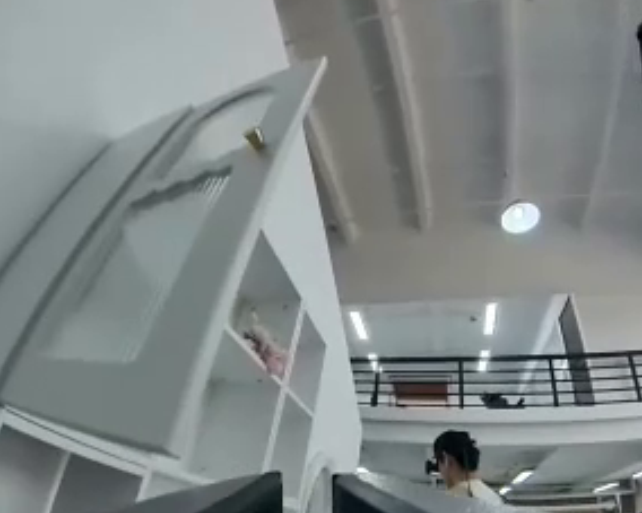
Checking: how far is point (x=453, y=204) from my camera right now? 5.97 meters.
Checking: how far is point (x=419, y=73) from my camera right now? 4.54 meters.
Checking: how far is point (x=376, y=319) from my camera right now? 6.85 meters.
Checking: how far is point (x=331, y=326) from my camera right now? 2.32 meters.
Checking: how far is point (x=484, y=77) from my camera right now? 4.35 meters.
